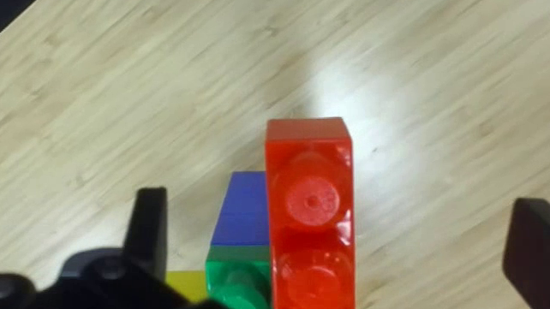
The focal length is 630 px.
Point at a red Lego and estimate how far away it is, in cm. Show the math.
Position in the image: (309, 147)
Edge pixels: (270, 238), (353, 236)
Size in the image = sqrt((353 - 270)^2 + (238 - 236)^2) = 83 px
Actual size: about 3.0 cm
Distance = focal length * actual size / size in the image = 630 * 3.0 / 83 = 22.8 cm
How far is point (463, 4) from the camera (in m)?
0.36
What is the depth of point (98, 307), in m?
0.11
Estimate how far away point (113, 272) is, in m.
0.11
